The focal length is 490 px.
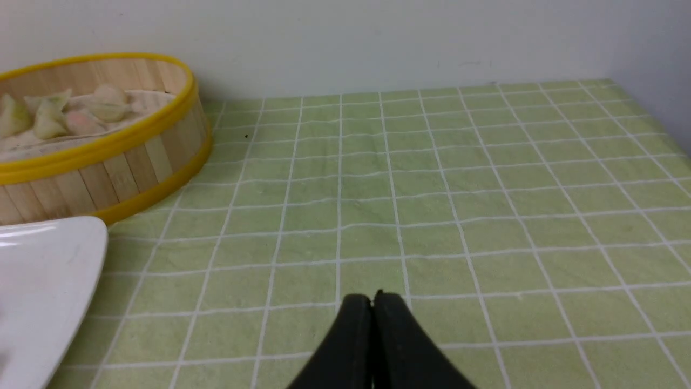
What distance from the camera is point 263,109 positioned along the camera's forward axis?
23.11 inches

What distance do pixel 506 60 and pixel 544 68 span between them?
48 millimetres

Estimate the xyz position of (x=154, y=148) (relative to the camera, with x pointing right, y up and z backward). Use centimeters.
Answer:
(-17.4, 4.7, -42.3)

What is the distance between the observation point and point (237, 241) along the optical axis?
1.272 feet

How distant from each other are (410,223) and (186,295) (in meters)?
0.175

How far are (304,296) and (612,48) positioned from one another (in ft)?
1.572

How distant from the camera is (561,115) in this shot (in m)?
0.524

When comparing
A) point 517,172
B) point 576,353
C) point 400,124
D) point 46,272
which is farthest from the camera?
point 400,124

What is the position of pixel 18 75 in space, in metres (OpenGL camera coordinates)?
(-0.372, 0.140, -0.540)

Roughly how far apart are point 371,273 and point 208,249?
131 mm

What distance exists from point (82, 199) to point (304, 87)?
0.298m

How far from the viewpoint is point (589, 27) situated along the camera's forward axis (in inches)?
22.08

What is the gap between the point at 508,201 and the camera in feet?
1.335

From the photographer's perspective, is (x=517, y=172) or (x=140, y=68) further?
(x=140, y=68)

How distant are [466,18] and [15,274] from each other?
497 millimetres

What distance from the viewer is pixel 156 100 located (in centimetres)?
54.4

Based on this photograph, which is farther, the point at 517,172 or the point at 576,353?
the point at 517,172

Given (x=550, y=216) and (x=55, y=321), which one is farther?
(x=550, y=216)

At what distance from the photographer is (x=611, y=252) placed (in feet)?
1.148

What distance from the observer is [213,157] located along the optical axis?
50.1 cm

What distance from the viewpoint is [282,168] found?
474 mm

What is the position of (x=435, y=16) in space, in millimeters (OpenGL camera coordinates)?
(90, 212, -557)

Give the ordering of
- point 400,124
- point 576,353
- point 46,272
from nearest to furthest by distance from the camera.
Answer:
point 576,353
point 46,272
point 400,124
